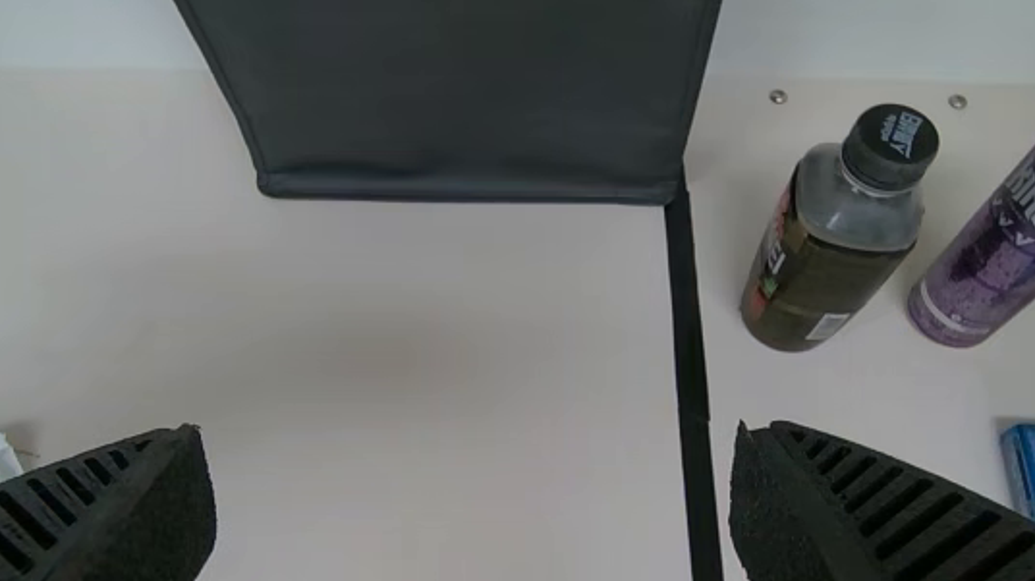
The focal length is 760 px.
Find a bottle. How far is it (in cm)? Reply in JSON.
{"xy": [844, 224], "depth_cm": 38.3}
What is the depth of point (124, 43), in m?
0.569
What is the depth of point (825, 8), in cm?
54.1
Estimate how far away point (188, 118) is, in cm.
56.8
